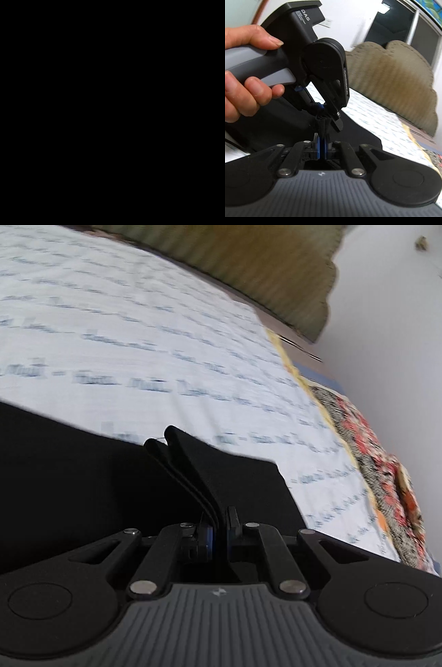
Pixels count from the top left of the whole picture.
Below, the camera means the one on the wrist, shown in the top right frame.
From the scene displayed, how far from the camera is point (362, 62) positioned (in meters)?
1.222

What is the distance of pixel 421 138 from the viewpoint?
90.9cm

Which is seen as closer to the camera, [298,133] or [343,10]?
[298,133]

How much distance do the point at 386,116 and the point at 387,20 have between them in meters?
1.229

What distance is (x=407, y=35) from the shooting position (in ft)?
3.697

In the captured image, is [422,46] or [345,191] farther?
[422,46]

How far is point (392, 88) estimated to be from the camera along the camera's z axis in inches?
50.31

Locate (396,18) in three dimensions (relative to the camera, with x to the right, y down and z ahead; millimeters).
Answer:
(816, -1098, 1101)

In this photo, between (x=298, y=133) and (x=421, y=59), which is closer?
(x=298, y=133)

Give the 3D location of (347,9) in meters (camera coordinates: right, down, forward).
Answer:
(0.176, -1.098, 1.058)

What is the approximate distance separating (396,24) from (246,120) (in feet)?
5.576

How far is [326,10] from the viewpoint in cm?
105.8

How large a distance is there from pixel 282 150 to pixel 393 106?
145.8 centimetres

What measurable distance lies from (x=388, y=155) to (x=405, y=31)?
1.692m

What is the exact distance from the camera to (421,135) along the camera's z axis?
1.014m

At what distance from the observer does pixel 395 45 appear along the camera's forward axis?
1135mm

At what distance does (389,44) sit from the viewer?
1.141m
